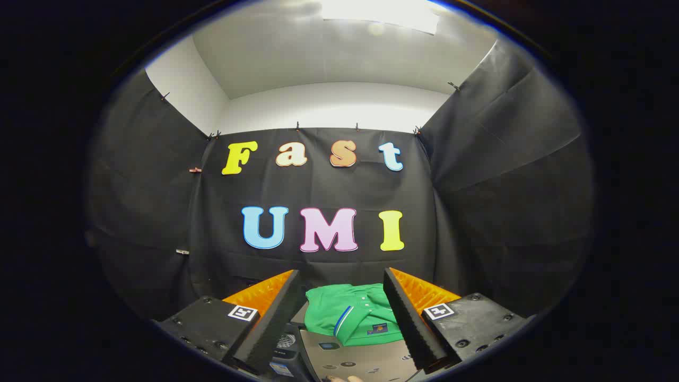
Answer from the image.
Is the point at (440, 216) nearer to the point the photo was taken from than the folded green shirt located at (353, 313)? Nope
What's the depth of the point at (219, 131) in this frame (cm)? 146.4 centimeters
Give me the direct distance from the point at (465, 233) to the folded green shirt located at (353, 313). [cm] 88.9 centimeters
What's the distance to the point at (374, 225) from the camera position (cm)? 111.1 centimeters
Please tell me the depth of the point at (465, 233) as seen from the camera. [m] 0.844 meters
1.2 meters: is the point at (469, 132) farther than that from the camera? Nope
